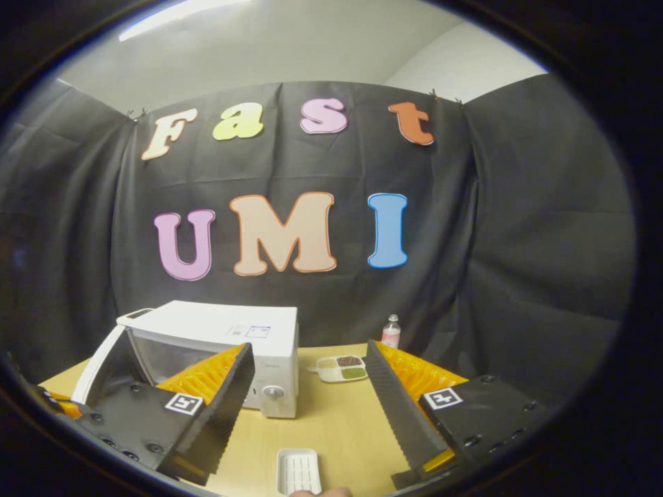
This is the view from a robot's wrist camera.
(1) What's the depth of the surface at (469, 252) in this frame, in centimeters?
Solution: Approximately 82.1cm.
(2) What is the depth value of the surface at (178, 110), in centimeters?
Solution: Approximately 69.4cm.
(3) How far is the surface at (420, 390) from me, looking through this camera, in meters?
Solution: Approximately 0.080m.
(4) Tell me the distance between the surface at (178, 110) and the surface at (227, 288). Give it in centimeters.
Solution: Approximately 107.0cm.
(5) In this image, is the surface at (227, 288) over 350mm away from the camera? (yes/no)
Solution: Yes.
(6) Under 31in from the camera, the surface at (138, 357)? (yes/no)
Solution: Yes.
